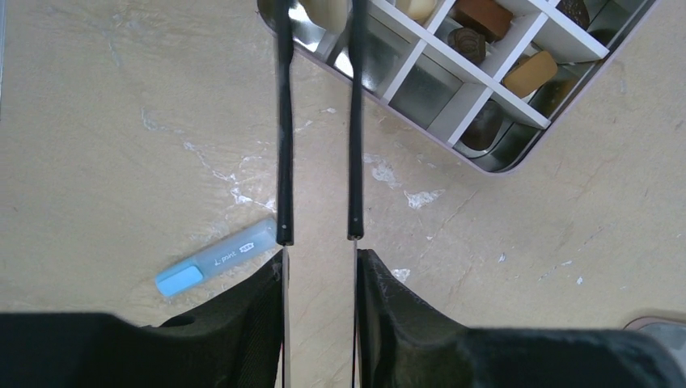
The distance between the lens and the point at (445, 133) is 22 cm.
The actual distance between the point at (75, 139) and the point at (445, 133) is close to 28 cm.
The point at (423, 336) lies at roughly 6 cm from the camera.
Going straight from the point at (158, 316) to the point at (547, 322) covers 35 cm.
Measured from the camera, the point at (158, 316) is 32 cm away.
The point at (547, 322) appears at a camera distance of 31 cm.
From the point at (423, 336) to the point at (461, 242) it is 23 cm.
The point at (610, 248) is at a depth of 28 cm.
